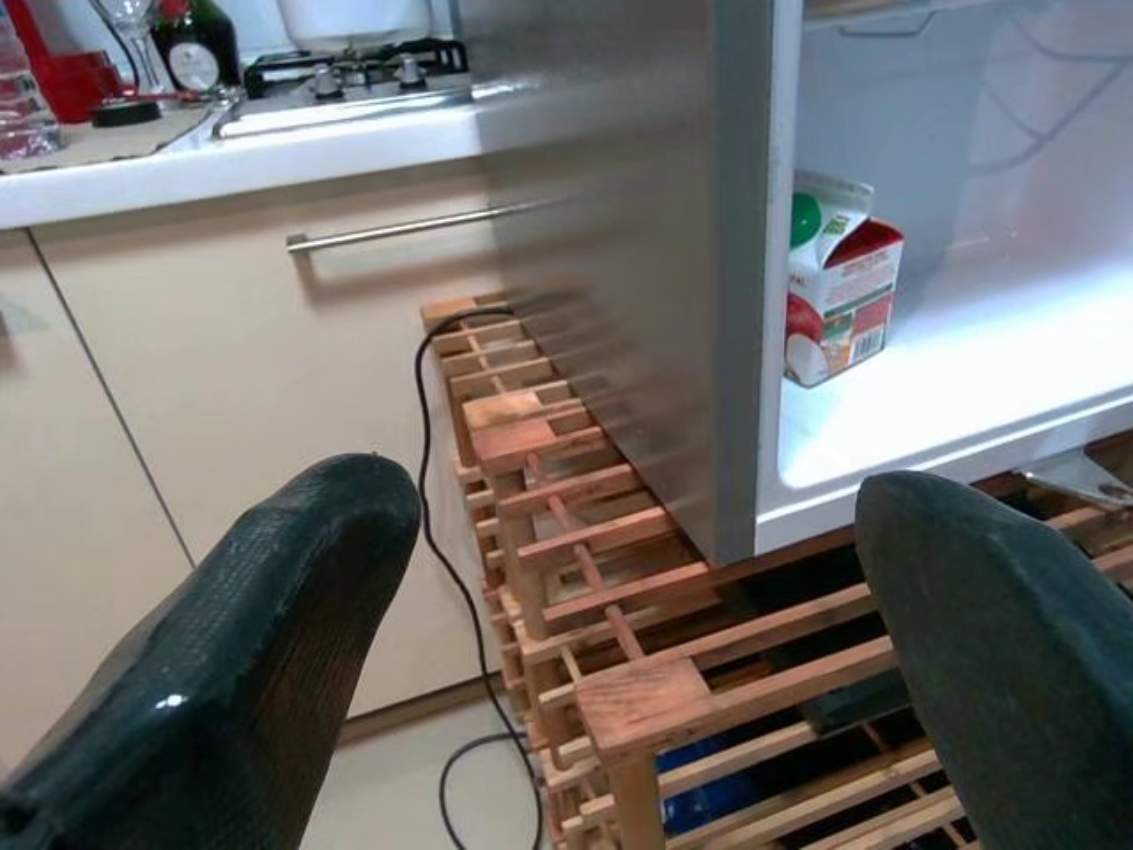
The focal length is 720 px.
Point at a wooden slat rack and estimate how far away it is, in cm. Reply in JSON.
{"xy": [604, 565], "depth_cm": 38.0}
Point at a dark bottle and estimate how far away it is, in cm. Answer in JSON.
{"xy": [195, 34], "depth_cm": 88.8}
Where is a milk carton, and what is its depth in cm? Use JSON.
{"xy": [843, 264], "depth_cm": 37.2}
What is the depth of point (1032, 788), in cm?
6.7
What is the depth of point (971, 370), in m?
0.410
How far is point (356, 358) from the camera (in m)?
0.681
